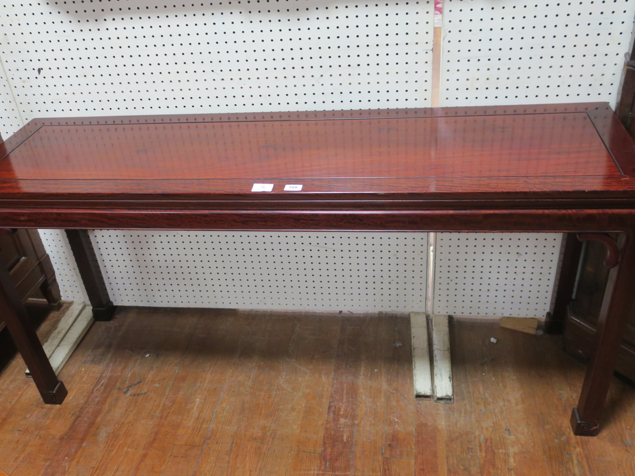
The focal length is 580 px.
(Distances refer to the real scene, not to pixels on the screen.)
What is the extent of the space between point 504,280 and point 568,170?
82 centimetres

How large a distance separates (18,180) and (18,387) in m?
0.97

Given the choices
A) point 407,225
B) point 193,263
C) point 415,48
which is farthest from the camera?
point 193,263

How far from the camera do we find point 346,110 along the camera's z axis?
1.93m

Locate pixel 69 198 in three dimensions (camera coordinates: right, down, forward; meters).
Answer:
(-0.67, -0.11, 1.55)

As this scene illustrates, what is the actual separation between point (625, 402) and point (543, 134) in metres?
0.98

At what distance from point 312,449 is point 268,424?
18 cm

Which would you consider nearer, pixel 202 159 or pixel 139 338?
pixel 202 159

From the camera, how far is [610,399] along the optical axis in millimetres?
1992

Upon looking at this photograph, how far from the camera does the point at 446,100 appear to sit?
1877 mm

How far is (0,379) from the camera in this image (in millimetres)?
2227

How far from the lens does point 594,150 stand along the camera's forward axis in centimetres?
154

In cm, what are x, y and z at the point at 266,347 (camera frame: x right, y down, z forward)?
(-20, 43, 231)

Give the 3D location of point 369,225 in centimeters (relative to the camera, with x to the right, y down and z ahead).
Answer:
(13, -3, 148)

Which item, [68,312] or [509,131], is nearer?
[509,131]

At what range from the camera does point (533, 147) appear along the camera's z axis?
158 centimetres

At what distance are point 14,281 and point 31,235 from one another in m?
0.20

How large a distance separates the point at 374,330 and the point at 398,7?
123 cm

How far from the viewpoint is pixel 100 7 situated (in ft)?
6.02

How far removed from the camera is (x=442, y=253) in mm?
2172

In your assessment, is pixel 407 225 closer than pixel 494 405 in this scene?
Yes

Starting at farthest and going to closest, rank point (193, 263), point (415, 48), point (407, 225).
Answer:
point (193, 263)
point (415, 48)
point (407, 225)

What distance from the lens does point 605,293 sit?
1614 mm
